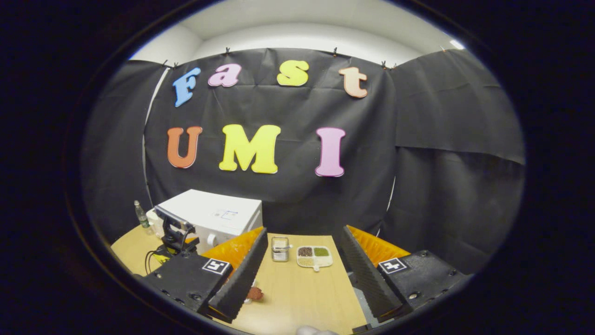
Input: how far is pixel <290, 208> from pixel <299, 227> in real life
In centimeters, please. Leave out the unit.
Output: 16.3
Input: How far does pixel <329, 118> lie from the point of view of this shot (centimeters)? Leave out the unit.
Output: 79.8
Input: Can you tell how far pixel <290, 208> is from the camera (centimeters)? Leave out the unit.
Output: 85.8
Input: Give the depth of pixel <299, 227> relative to the camera. In centimeters, please. Leave out the unit.
Output: 87.6
Input: Is the separation between pixel <342, 100> and the camera under 110 cm?
Output: Yes
